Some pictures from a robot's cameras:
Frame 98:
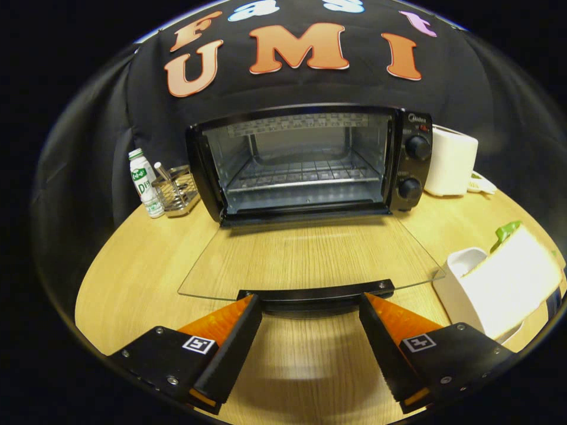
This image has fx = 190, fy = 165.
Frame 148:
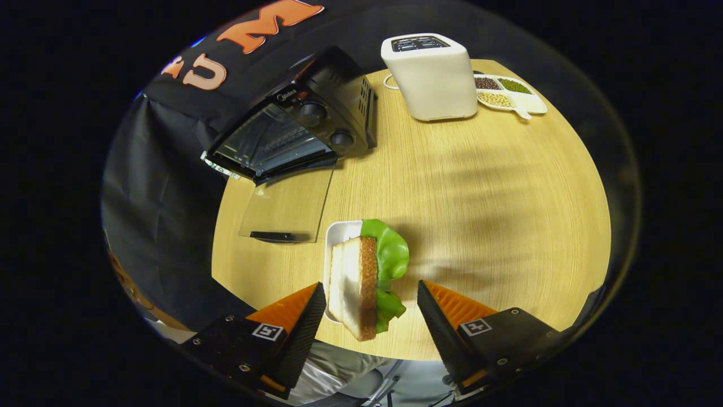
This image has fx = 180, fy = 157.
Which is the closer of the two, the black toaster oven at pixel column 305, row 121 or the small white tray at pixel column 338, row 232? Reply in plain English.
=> When the black toaster oven at pixel column 305, row 121 and the small white tray at pixel column 338, row 232 are compared by distance to the camera, the closer is the black toaster oven.
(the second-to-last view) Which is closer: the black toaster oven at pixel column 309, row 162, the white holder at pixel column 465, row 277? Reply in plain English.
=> Looking at the black toaster oven at pixel column 309, row 162 and the white holder at pixel column 465, row 277, the camera sits closer to the white holder.
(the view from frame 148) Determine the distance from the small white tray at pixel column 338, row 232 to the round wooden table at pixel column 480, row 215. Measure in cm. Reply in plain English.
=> A straight line from the small white tray at pixel column 338, row 232 to the round wooden table at pixel column 480, row 215 would be 18.5 centimeters long.
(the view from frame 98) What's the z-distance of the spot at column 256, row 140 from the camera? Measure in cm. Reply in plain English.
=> The distance from the camera to the spot at column 256, row 140 is 38.9 centimeters.
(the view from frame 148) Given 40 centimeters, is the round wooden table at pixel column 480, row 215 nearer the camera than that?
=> Yes.
